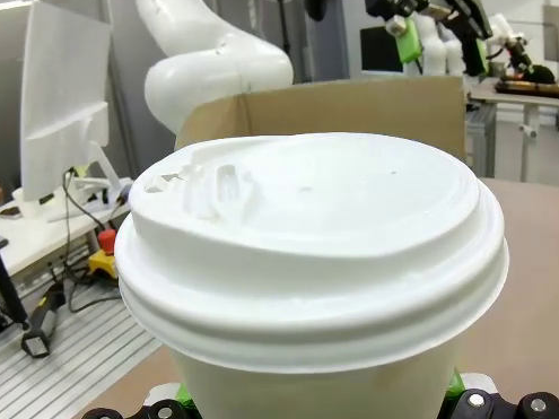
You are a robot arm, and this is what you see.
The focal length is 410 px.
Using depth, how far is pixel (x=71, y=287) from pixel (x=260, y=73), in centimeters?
55.9
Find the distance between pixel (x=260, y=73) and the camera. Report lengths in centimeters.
61.8
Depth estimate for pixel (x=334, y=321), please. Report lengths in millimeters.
60
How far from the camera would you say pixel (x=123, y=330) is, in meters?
0.631
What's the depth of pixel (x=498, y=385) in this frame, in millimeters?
252
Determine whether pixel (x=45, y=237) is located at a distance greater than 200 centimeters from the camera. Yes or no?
no
